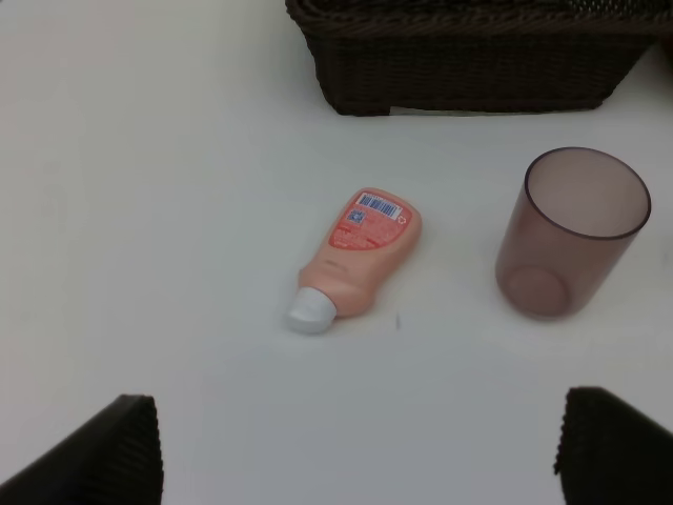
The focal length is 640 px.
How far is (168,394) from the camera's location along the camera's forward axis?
0.39 m

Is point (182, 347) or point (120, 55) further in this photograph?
point (120, 55)

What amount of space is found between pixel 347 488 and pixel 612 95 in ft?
1.35

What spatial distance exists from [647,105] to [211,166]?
0.37 meters

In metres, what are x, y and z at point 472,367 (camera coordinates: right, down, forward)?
(0.082, 0.071, 0.403)

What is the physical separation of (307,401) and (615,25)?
12.92 inches

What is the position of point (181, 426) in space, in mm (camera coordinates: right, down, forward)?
(-94, 100, 375)

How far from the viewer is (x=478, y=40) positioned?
1.503 ft

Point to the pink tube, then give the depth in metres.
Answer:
(357, 256), 0.413 metres

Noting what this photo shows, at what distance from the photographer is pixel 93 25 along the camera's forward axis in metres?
0.60

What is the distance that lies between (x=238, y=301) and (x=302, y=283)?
51 millimetres

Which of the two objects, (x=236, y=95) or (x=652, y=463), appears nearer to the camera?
(x=652, y=463)

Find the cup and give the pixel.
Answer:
(568,230)

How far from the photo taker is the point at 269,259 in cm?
44.9

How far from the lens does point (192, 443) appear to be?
0.37 metres

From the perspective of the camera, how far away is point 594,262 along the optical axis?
0.36m

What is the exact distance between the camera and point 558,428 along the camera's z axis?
0.38 meters

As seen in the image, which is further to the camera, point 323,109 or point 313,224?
point 323,109

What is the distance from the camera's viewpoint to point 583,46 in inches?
18.45
